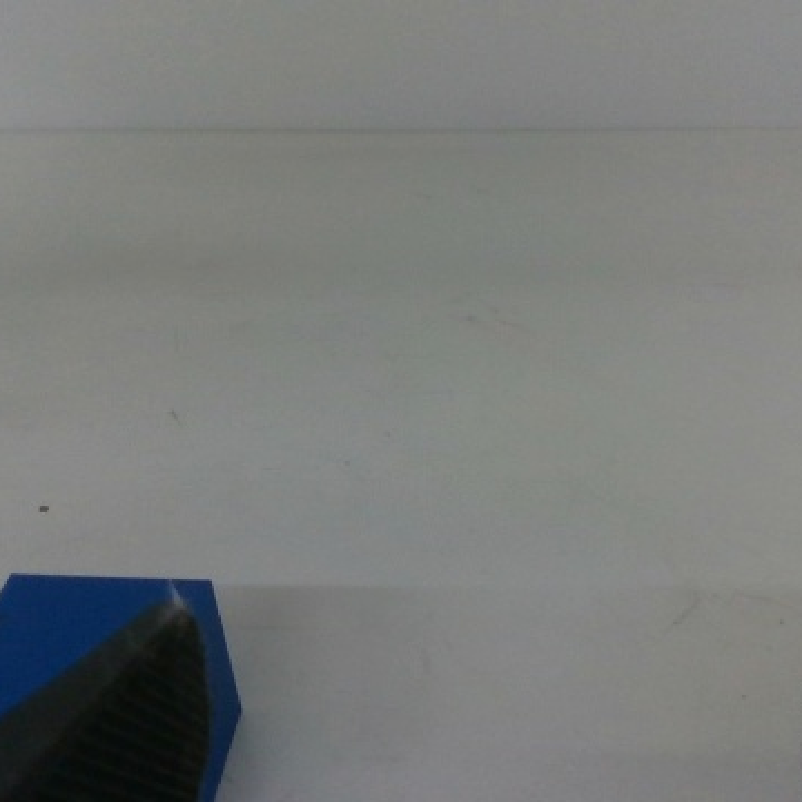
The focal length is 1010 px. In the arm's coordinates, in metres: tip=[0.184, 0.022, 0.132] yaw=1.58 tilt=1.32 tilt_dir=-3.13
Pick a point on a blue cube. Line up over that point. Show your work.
Blue cube: pixel (36, 636)
Going straight down, the gripper lands: below the image
Error right in the image ~ -0.108 m
Error up in the image ~ 0.088 m
Image right, in the arm's axes = (cos(yaw), sin(yaw)) = (cos(1.58), sin(1.58)) = (-0.009, 1.000)
Image up, in the arm's axes = (-sin(yaw), cos(yaw)) = (-1.000, -0.009)
Move = error right * image right + error up * image up = -0.108 * (-0.009, 1.000) + 0.088 * (-1.000, -0.009) = (-0.087, -0.109) m
Goal = tip + move = (0.184, 0.022) + (-0.087, -0.109) = (0.097, -0.087) m
Length of the move = sqrt((-0.087)**2 + (-0.109)**2) = 0.139 m
Lined up to begin with (within 0.02 m)? 0.139 >= 0.02, so no
